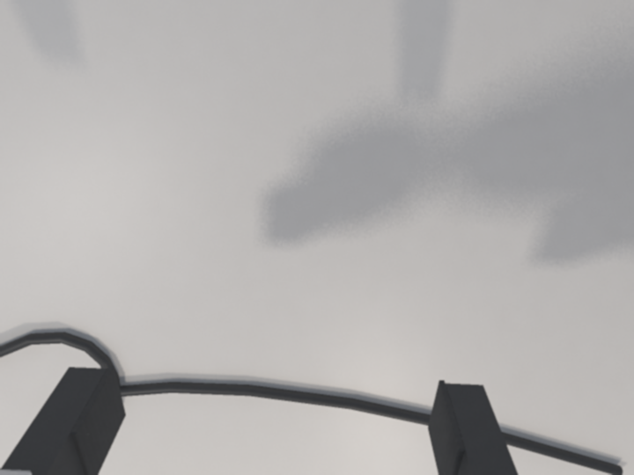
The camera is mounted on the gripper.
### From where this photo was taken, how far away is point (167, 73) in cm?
Maybe 17.4 centimeters.

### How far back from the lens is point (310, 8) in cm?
It's roughly 16.2 centimeters from the lens.

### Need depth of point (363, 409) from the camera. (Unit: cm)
I'd say 24.1 centimeters.

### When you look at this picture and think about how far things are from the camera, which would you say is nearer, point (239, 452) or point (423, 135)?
Pretty sure it's point (423, 135).

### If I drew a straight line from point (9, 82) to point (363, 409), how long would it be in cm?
Roughly 22.0 centimeters in a straight line.

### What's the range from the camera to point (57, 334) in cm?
The depth is 23.1 centimeters.

